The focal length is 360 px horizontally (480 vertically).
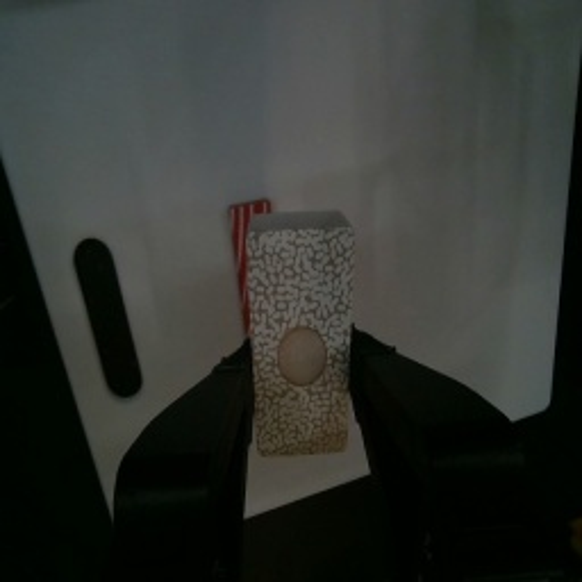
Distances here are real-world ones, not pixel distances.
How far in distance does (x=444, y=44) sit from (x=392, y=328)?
145 millimetres

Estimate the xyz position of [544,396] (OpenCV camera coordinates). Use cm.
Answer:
(21.2, 6.5, 29.6)

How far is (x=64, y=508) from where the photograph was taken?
268 millimetres

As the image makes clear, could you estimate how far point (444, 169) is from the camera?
0.24 metres

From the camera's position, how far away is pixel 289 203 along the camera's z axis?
0.23m

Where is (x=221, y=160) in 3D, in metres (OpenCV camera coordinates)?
(-0.044, -0.062, 0.222)

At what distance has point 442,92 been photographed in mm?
227

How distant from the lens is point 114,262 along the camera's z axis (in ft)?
0.75

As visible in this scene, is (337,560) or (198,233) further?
(337,560)

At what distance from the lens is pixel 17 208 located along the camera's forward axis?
21.4 centimetres

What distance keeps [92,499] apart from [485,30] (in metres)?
0.37

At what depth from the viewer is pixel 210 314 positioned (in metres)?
0.24

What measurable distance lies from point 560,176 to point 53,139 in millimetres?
335

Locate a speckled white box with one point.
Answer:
(303, 319)

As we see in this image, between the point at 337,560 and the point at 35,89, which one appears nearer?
the point at 35,89

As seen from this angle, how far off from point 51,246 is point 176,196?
0.08 metres

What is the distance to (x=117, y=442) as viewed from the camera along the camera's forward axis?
0.26 meters

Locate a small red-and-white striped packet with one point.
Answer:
(244, 228)

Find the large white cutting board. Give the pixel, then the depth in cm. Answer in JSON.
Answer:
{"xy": [433, 160], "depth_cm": 23.7}
